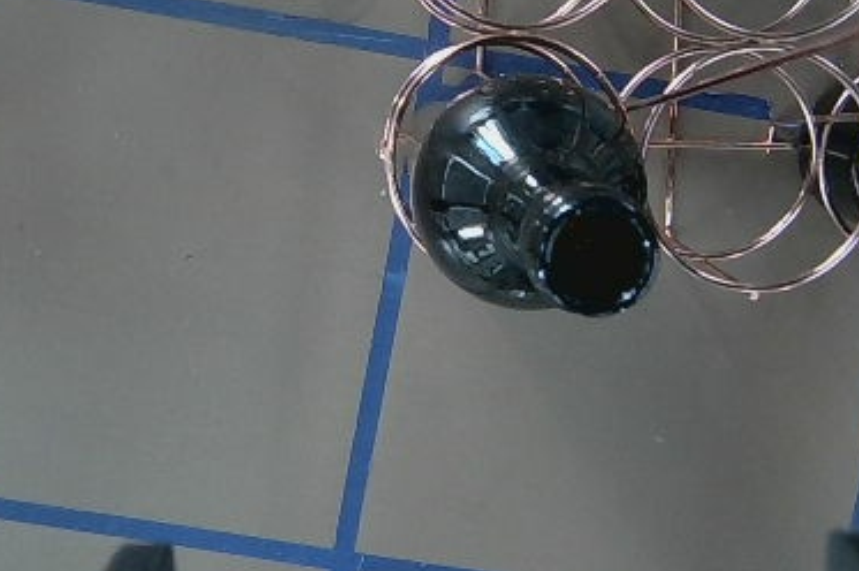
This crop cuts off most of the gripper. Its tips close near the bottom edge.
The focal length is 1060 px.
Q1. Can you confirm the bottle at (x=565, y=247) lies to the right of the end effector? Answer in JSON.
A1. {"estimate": true}

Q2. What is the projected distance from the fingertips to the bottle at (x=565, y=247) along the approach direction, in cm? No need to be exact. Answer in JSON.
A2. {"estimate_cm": 7}

